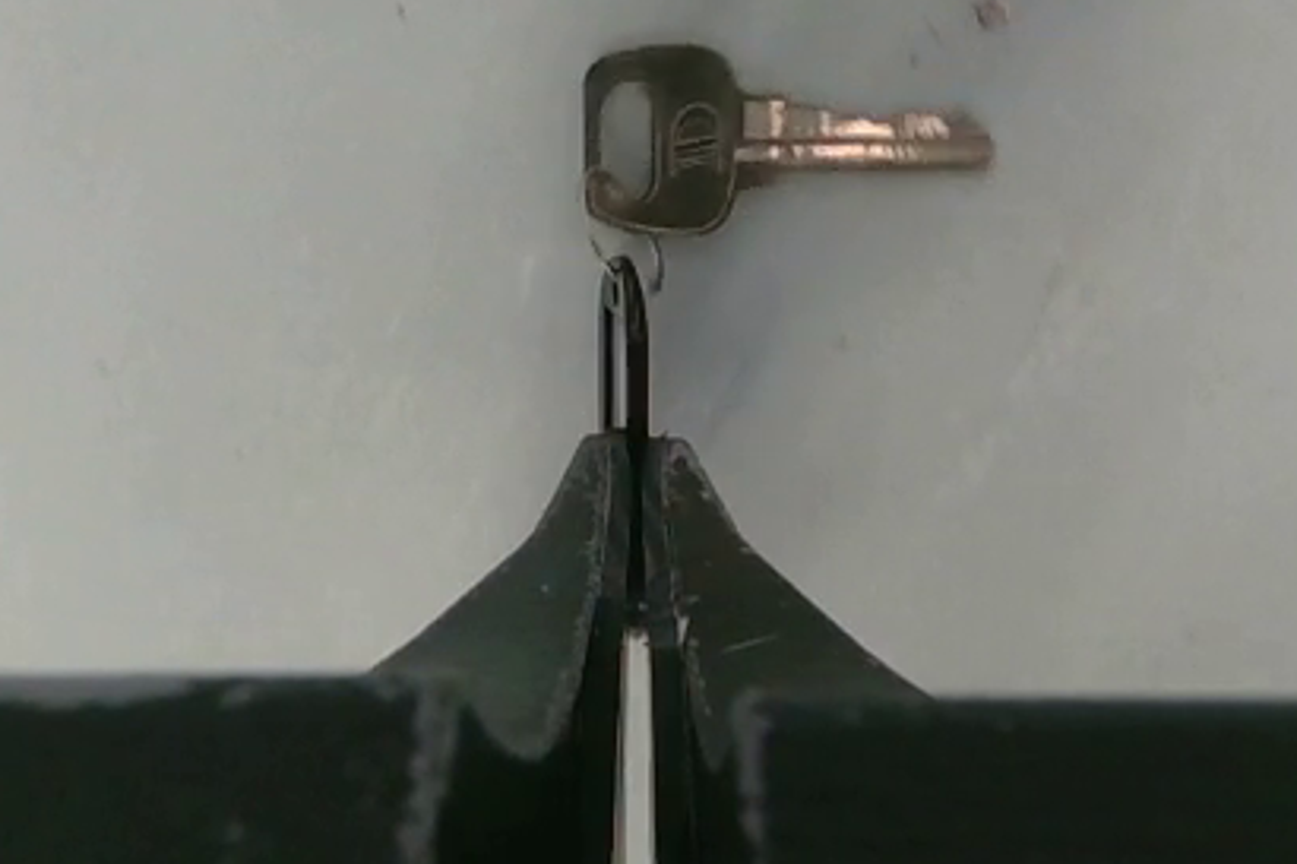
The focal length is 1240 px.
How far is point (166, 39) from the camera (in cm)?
16.2
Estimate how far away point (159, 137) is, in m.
0.17
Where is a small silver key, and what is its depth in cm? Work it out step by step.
Pixel: (722, 140)
Endpoints: (586, 139), (991, 139)
Span in the image = 991 - 586 = 405 px
True span ~ 5.2 cm
Depth = focal length * true span / span in the image = 1240 * 5.2 / 405 = 15.9 cm
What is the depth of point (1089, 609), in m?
0.18
